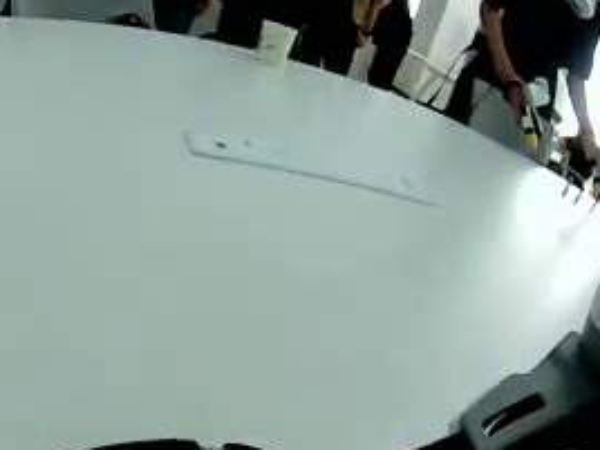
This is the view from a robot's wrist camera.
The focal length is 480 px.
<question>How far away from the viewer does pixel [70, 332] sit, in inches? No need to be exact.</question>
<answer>I'd estimate 8 in.</answer>
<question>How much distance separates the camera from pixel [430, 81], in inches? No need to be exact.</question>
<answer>The depth is 217 in.</answer>
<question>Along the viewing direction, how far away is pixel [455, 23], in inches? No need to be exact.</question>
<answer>It's roughly 213 in from the lens.</answer>
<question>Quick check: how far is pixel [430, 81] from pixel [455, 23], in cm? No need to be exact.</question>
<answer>Just about 91 cm.</answer>
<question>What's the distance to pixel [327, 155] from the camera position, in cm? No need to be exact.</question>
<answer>That's 54 cm.</answer>
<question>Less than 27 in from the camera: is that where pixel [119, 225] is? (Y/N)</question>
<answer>Y</answer>
